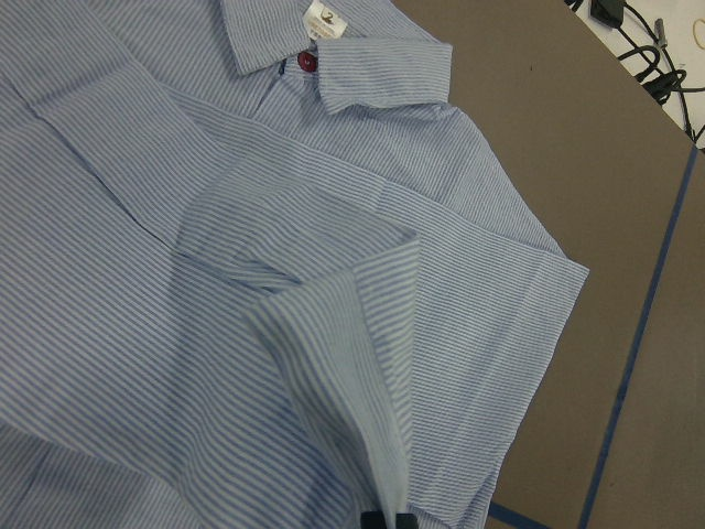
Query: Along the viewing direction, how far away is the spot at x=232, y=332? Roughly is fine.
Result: 25 centimeters from the camera.
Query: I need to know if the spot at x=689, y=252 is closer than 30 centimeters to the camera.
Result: No
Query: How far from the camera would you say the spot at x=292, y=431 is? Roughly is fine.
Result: Roughly 21 centimeters.
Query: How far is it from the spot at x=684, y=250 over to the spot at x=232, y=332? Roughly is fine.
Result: Around 46 centimeters, point to point.
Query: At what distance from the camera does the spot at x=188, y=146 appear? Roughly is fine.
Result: The spot at x=188, y=146 sits about 28 centimeters away.
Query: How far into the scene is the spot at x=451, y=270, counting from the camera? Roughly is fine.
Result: The camera is 36 centimeters from the spot at x=451, y=270.
